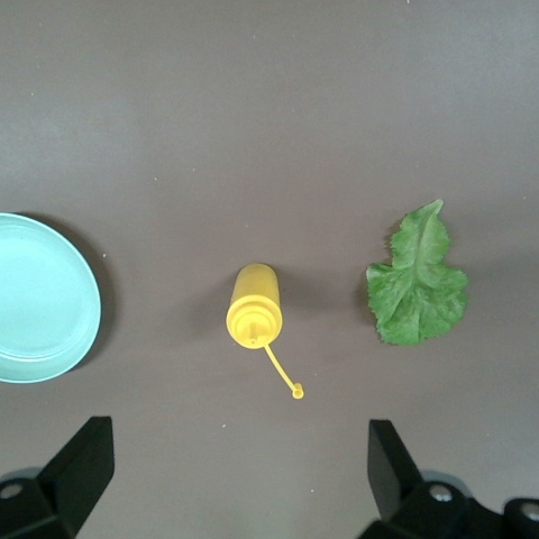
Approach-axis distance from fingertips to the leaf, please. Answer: Something like 33.5 centimeters.
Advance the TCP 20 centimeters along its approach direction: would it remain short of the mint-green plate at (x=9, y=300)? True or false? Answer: true
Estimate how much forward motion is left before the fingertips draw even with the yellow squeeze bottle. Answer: Something like 19.1 centimeters.
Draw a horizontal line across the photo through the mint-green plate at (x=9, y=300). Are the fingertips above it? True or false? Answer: False.
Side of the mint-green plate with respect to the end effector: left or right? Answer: Going by the photo, left.
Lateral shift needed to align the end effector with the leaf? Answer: Just about 17.9 centimeters right.
